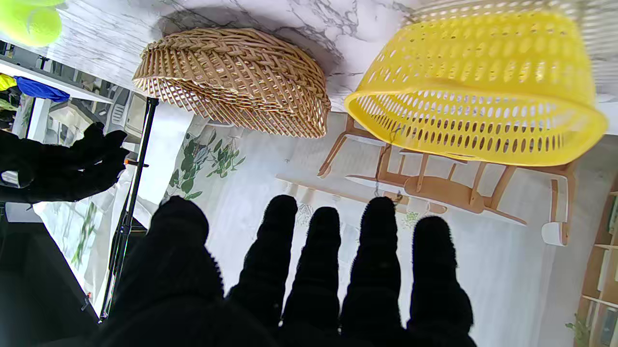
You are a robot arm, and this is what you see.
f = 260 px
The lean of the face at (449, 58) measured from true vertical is 23°.
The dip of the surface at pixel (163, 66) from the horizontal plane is 75°.
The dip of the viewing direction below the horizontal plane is 3°.
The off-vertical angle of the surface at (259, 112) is 32°.
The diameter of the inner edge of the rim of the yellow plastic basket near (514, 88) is 167 millimetres.
